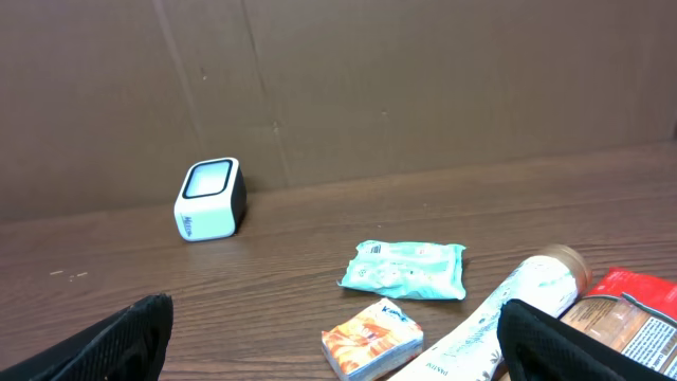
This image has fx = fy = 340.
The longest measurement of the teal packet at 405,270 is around 5 inches.
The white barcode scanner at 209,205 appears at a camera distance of 20 inches.
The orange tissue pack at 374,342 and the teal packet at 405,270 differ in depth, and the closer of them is the orange tissue pack.
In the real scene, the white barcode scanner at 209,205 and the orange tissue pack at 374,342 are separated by 13 inches, point to point.
